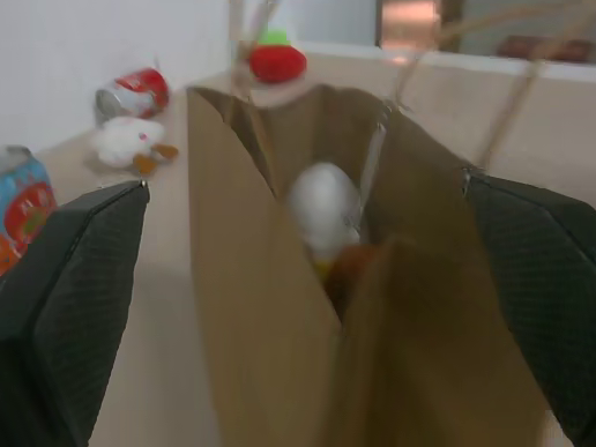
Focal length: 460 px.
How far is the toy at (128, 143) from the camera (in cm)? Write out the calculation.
True size ≈ 9.1 cm
Endpoints: (94, 134), (176, 156)
Apparent size = √((176 - 94)² + (156 - 134)²) = 85 px
Depth = focal length · true size / apparent size = 460 · 9.1 / 85 = 49.2 cm
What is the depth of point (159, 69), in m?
0.706
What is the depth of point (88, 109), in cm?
61.4
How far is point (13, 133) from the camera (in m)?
0.539
